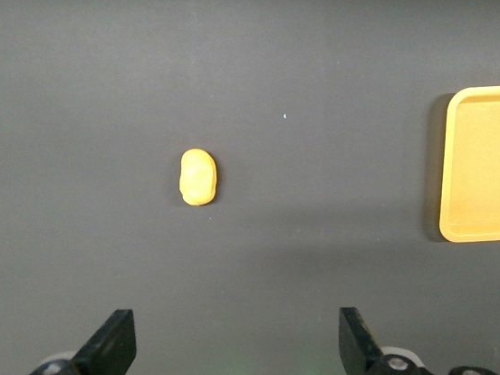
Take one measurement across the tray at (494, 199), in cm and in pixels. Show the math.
Actual span ≈ 25.7 cm
Edges: (493, 87), (493, 239)
Apparent span = 239 - 87 = 152 px
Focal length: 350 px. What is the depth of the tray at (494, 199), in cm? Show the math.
Distance from the camera = focal length · actual span / apparent span = 350 · 25.7 / 152 = 59.2 cm
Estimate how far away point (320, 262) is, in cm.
65.1
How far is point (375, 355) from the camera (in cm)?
11.5
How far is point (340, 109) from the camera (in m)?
0.589
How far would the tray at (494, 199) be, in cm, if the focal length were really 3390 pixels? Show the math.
Distance from the camera = focal length · actual span / apparent span = 3390 · 25.7 / 152 = 573.2 cm
